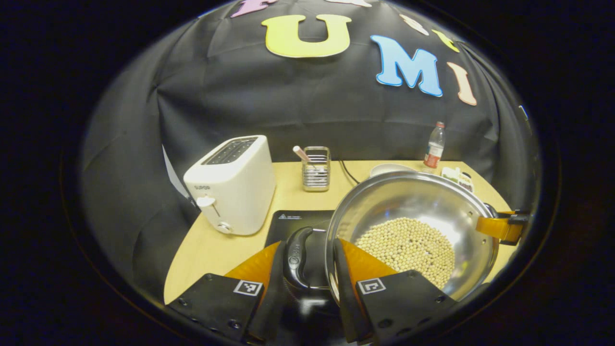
the point at (390, 120) or the point at (315, 272) in front: the point at (315, 272)
depth to the point at (408, 96): 449 mm
the point at (262, 68) z-depth: 379 mm
the point at (262, 68) distance from the point at (346, 148): 464 mm
